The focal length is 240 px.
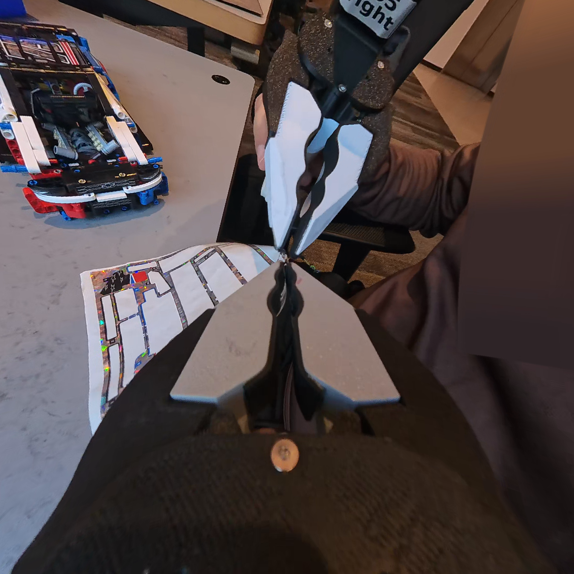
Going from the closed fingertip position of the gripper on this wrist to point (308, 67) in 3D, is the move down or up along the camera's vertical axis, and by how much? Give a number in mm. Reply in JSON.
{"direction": "up", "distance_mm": 121}

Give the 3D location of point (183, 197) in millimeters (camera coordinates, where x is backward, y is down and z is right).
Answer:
(-290, -108, -125)

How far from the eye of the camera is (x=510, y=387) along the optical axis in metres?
0.153

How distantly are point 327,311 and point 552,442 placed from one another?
0.495 ft

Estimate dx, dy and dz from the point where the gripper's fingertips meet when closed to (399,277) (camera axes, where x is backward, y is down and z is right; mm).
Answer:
(-132, 4, 133)

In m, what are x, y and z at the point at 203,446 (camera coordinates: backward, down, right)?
(-0.051, 0.034, -0.018)

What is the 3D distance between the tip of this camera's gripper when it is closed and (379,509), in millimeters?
123

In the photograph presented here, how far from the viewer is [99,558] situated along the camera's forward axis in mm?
38

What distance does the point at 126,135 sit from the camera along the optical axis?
256 millimetres

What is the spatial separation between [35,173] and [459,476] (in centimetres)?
33.8

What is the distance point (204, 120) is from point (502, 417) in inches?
19.66

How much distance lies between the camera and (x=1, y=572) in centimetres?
12.3

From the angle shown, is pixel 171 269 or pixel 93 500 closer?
pixel 93 500

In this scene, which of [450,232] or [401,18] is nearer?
[401,18]

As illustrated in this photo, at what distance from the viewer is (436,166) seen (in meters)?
0.330

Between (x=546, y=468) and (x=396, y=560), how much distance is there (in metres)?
0.164

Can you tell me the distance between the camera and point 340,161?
15.4 centimetres

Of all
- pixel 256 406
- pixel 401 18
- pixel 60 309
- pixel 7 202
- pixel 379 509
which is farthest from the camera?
pixel 7 202

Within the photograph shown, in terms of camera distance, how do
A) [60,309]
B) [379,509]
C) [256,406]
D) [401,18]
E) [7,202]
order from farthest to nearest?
[7,202] → [60,309] → [401,18] → [256,406] → [379,509]

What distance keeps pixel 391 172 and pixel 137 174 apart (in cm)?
29.9

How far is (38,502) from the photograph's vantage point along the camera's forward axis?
13.9 cm

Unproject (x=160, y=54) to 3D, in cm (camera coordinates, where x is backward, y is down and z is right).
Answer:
(-45.3, -43.8, -23.8)

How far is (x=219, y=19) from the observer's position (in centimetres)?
45.7

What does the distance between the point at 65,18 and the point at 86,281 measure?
54.9cm

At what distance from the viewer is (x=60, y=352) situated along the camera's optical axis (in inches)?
6.99

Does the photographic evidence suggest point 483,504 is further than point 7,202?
No

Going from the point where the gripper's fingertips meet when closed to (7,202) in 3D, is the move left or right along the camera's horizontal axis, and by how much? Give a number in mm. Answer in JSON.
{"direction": "left", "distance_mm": 259}
